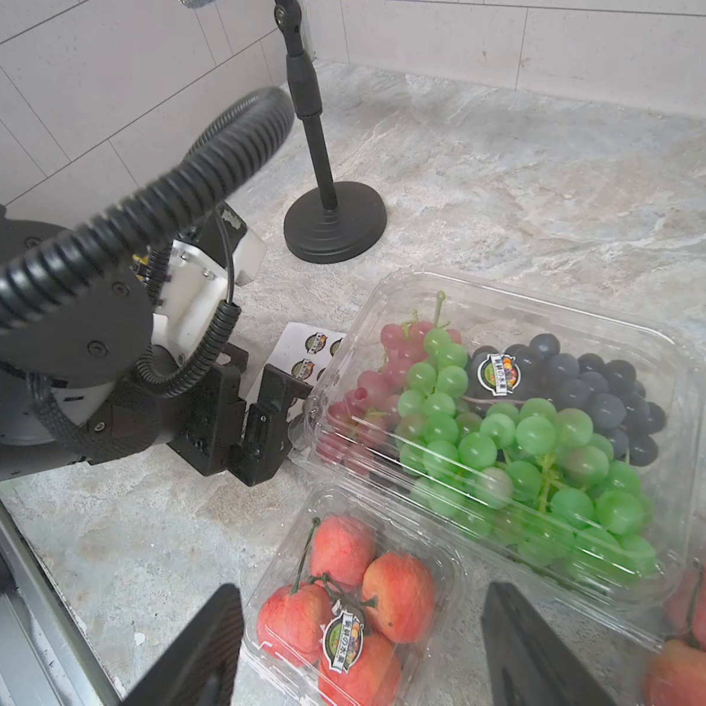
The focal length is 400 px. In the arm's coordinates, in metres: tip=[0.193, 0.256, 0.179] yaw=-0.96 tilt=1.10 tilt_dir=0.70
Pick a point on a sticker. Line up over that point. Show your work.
Sticker: at (345, 628)
Where the gripper would land: (412, 648)
Gap right in the picture ≈ -0.034 m
Gap up in the picture ≈ 0.008 m
Picture right, in the arm's axes = (cos(yaw), sin(yaw)) = (cos(-0.96), sin(-0.96)) = (0.574, -0.819)
Picture up, in the arm's axes = (-sin(yaw), cos(yaw)) = (0.819, 0.574)
Move = gap right × picture right + gap up × picture up = -0.034 × (0.574, -0.819) + 0.008 × (0.819, 0.574) = (-0.013, 0.032) m
Goal = tip + move = (0.193, 0.256) + (-0.013, 0.032) = (0.180, 0.288) m
Distance to move = √((-0.013)² + 0.032²) = 0.035 m
Lined up before moving (within 0.02 m)? 0.035 ≥ 0.02, so no
